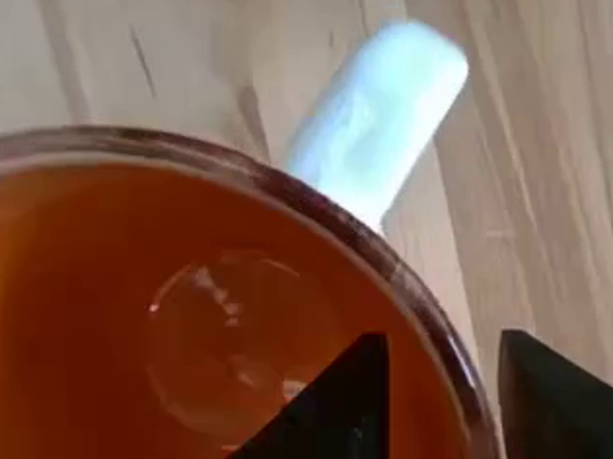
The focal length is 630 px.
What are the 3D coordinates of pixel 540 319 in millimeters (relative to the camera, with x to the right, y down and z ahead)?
(66, 25, 169)

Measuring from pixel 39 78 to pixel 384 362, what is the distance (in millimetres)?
133

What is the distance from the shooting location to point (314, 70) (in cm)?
17.2

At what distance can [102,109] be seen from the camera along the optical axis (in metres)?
0.176

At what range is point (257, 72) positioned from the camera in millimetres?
173

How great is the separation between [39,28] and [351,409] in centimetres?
14.7

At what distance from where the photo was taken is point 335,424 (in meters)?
0.069

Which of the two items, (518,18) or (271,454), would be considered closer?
(271,454)

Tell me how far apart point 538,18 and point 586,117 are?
0.030 metres

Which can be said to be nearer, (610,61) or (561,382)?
(561,382)

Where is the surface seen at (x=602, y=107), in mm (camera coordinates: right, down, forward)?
(82, -34, 167)

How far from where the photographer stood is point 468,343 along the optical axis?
171 mm

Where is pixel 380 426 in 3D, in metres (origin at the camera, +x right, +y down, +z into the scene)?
(0.009, 0.024, 0.077)

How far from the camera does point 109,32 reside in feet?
0.577

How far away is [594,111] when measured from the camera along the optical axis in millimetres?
167

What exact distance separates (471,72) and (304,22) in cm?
4.7

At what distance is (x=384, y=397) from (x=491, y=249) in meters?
0.101

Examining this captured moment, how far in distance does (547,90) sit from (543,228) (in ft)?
0.125

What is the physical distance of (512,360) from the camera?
89 mm

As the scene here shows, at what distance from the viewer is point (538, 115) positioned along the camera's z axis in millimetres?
168

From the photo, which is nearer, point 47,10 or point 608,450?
point 608,450
